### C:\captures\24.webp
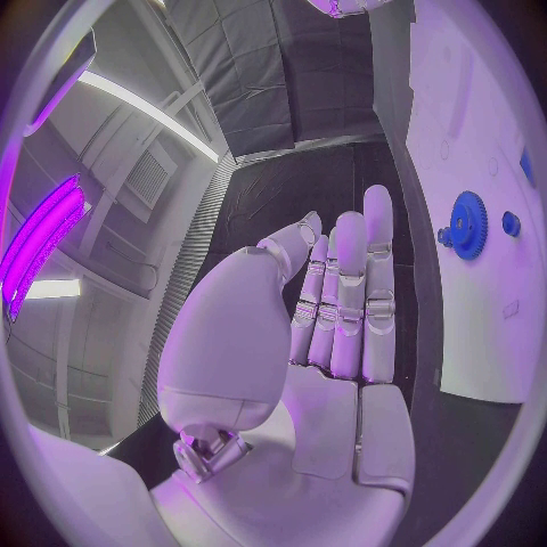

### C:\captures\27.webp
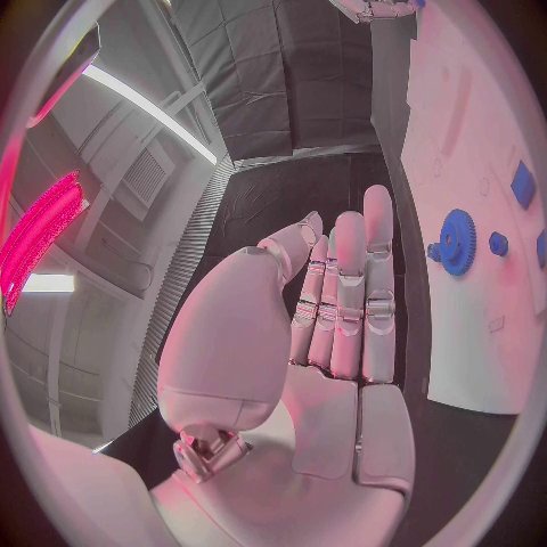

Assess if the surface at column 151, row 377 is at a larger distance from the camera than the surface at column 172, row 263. no
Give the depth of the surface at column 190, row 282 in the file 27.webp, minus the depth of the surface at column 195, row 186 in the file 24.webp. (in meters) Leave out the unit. -0.56
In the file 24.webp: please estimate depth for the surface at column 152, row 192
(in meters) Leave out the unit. 1.43
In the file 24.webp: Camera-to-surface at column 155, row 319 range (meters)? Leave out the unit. 1.26
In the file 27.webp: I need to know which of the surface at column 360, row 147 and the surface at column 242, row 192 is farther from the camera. surface at column 242, row 192
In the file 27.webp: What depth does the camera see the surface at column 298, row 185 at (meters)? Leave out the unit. 1.02
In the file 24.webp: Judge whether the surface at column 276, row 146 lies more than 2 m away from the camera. no
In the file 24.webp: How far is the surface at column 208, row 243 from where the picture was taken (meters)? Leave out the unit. 1.23
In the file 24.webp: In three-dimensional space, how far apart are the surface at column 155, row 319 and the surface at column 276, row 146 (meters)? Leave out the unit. 1.69
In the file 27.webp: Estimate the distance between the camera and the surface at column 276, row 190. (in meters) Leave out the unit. 1.09
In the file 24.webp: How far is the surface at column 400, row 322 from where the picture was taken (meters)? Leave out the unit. 0.60
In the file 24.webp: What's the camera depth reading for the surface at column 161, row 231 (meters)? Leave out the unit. 1.52
